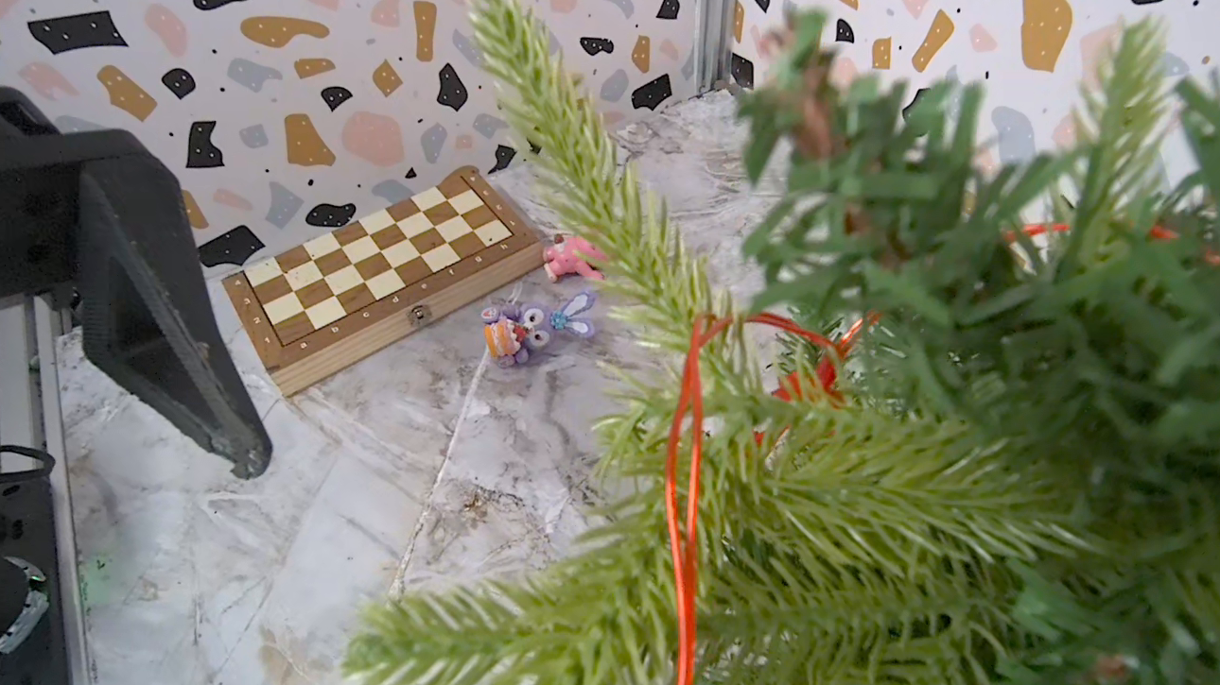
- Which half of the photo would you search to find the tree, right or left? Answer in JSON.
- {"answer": "right"}
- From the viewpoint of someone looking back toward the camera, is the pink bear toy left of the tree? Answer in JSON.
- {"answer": "no"}
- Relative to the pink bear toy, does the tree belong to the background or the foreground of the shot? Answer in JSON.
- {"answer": "the foreground"}
